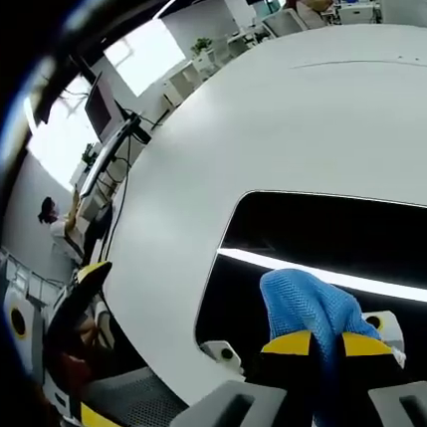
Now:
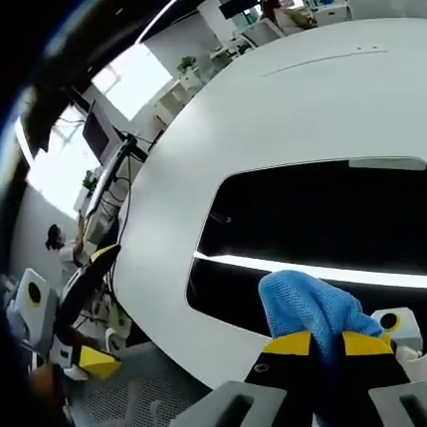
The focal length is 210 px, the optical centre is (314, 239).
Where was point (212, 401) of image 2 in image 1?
on the gripper
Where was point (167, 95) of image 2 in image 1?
[178, 74]
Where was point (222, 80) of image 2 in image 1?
[237, 67]
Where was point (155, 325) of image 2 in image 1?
[150, 347]
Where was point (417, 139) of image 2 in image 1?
out of view
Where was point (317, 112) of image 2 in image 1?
[355, 127]
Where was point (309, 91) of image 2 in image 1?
[343, 97]
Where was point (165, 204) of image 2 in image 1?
[164, 204]
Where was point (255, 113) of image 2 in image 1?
[278, 112]
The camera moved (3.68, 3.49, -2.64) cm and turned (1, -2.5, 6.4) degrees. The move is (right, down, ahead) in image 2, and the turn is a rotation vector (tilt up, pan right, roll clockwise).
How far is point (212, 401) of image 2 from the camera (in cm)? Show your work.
Match in image 1: it moves with the camera, so can't triangulate
Estimated depth ≈ 4.5 cm
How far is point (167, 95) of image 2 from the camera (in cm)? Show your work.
Match in image 1: (178, 74)
Lens distortion: too large to triangulate
Estimated depth ≈ 231.5 cm
